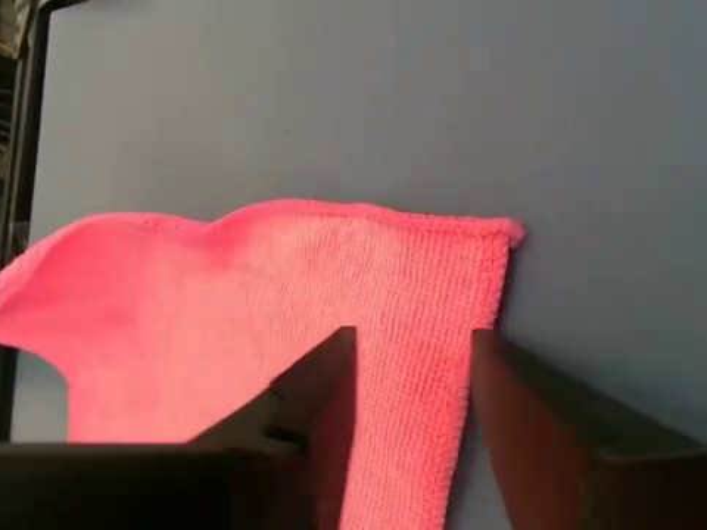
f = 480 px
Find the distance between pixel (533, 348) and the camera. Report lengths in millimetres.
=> Roughly 102 mm from the viewpoint.
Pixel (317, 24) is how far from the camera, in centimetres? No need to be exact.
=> Roughly 16 cm.
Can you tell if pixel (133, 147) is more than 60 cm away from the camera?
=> No.
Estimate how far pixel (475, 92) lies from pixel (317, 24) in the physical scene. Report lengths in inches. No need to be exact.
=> Roughly 3 in in a straight line.
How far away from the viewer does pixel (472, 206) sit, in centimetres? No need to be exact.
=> Approximately 11 cm.
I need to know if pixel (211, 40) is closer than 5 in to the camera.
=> No.
